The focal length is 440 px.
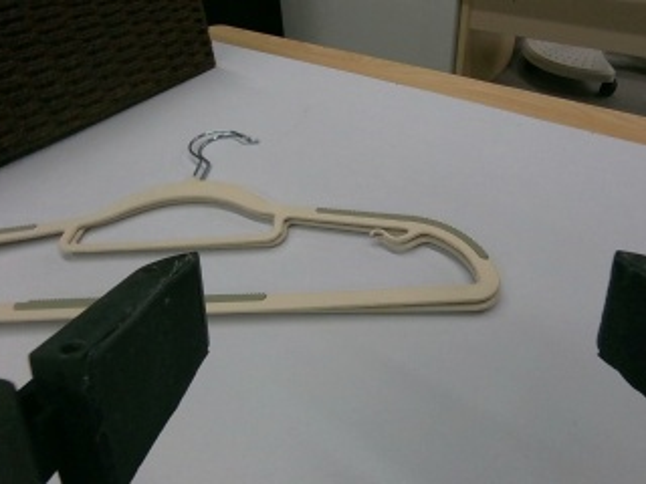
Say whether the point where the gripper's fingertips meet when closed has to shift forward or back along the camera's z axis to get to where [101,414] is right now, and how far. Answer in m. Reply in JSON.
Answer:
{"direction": "back", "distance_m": 0.048}

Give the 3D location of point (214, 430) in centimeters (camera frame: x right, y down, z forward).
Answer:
(-5.0, 8.8, 21.0)

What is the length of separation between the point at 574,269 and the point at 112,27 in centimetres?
45.0

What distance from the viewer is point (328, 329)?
244 millimetres

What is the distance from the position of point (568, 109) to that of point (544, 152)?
127 mm

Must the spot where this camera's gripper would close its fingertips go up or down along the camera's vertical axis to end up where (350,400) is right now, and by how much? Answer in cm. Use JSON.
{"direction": "down", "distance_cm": 7.0}

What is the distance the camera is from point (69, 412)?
2.45 inches

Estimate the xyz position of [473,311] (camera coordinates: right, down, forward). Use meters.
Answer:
(0.085, 0.039, 0.241)

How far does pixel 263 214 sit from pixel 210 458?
0.17m

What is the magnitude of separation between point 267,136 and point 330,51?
0.26 m

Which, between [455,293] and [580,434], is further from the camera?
[455,293]

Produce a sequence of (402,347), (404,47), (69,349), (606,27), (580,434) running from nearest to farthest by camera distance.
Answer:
(69,349), (580,434), (402,347), (606,27), (404,47)

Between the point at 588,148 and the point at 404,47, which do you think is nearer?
the point at 588,148

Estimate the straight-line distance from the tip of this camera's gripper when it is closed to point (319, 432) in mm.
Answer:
124

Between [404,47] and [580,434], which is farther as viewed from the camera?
[404,47]

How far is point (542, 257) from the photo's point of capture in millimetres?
264

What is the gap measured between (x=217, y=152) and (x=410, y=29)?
1298 mm

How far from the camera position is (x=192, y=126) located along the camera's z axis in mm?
435

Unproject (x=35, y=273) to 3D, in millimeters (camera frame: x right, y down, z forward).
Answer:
(-187, 20, 304)

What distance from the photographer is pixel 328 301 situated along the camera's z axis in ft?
0.83

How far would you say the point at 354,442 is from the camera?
19.7 centimetres

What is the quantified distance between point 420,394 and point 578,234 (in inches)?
6.24

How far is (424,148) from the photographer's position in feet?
1.21

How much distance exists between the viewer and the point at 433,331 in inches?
9.25

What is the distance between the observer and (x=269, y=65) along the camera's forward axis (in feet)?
1.74

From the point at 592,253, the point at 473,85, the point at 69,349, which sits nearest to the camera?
the point at 69,349

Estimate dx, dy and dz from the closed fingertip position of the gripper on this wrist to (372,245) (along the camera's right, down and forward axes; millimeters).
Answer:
(14, -4, 178)
